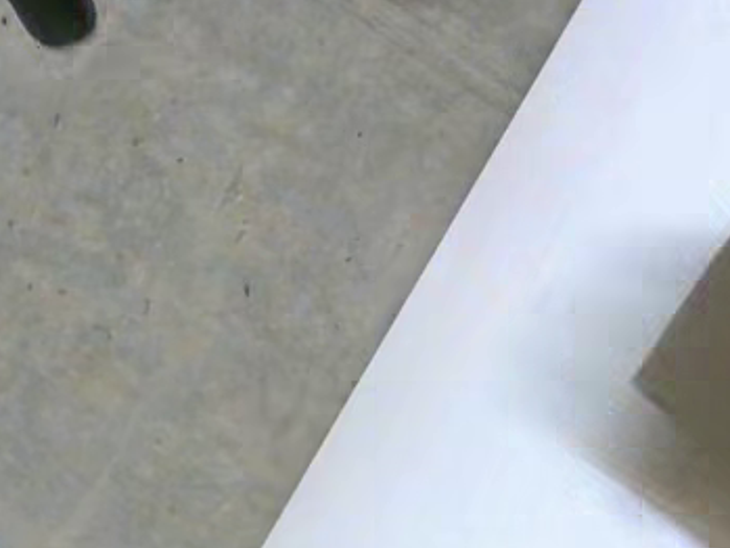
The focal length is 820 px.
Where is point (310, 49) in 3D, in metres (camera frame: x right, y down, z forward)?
(-0.036, -0.151, 0.543)

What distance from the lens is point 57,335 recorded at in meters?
0.538

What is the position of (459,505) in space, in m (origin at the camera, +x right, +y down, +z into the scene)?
(0.044, 0.107, 0.388)

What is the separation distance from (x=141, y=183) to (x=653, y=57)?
1.062 ft

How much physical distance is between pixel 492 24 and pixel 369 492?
32.4 centimetres

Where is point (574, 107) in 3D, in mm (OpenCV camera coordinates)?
(126, -100, 488)

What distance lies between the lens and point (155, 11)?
1.706ft

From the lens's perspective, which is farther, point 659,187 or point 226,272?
point 226,272

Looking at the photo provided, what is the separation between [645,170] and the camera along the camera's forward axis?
391mm

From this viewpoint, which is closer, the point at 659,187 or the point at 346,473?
the point at 659,187

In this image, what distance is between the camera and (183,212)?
0.542m

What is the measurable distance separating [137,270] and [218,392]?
9.9 cm

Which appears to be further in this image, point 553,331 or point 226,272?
point 226,272

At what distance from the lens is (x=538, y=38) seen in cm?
57.1

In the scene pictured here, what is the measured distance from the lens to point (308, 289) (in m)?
0.566

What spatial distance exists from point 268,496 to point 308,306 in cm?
13.5

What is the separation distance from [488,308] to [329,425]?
179 millimetres

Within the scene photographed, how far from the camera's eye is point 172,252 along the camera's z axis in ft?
1.787

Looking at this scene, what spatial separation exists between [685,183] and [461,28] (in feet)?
0.827

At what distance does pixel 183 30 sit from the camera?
525mm

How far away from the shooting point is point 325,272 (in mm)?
566
